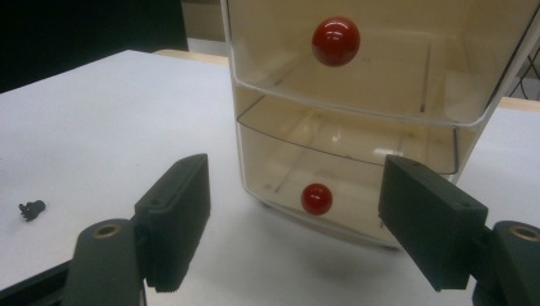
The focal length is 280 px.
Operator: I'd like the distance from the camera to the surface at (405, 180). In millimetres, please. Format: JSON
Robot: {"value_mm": 85}
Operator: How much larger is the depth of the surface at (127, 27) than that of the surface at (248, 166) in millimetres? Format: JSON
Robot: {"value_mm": 638}
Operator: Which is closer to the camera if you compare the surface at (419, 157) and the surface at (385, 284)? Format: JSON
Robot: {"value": "surface at (385, 284)"}
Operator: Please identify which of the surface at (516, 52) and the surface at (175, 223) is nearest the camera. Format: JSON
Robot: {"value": "surface at (175, 223)"}
